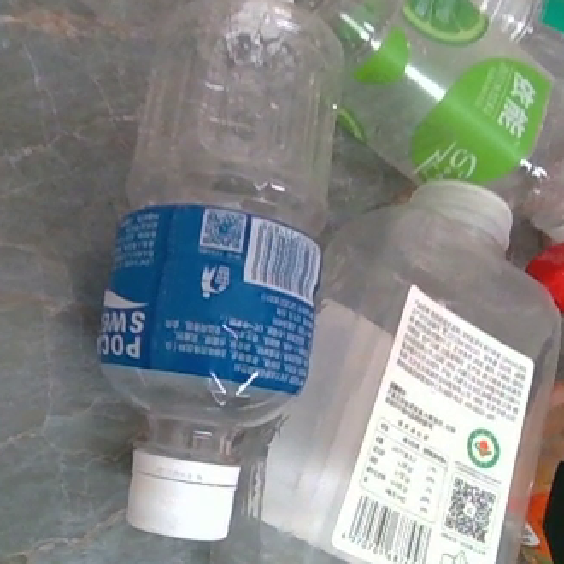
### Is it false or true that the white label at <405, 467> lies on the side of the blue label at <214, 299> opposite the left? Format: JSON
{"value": "true"}

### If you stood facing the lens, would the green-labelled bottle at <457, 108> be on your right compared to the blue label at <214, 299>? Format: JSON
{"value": "no"}

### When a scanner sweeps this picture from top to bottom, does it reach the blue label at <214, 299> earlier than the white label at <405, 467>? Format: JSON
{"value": "yes"}

